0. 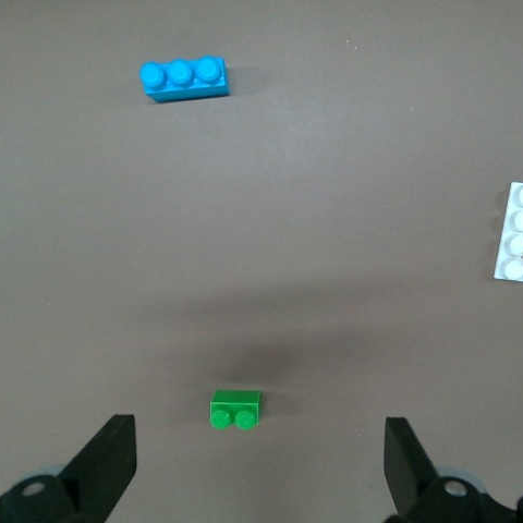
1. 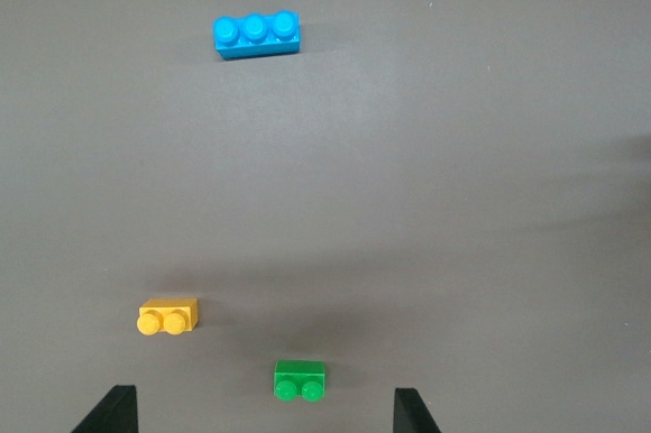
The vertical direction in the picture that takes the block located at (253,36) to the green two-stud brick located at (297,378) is down.
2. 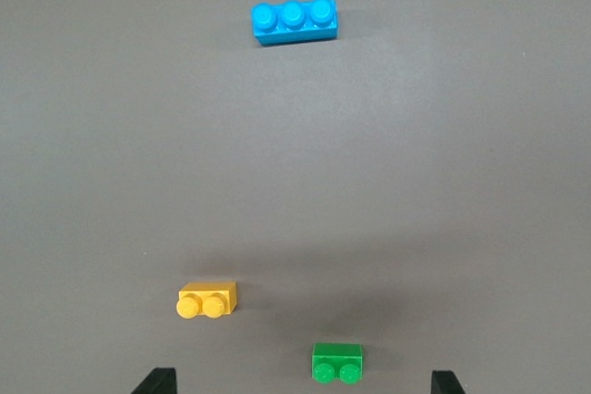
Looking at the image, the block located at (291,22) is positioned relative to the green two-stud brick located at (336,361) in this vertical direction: up.
